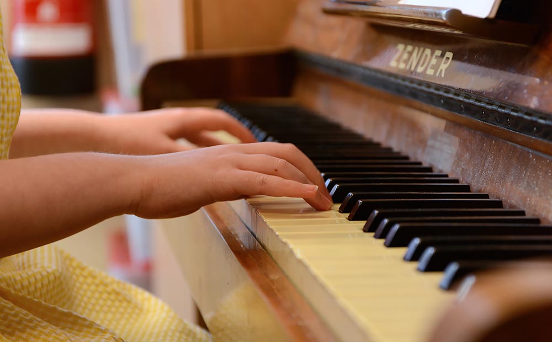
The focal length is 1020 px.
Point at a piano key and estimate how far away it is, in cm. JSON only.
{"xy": [432, 213], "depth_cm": 59.3}
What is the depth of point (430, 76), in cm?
69.8
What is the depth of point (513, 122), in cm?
60.3
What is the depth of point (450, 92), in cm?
66.5
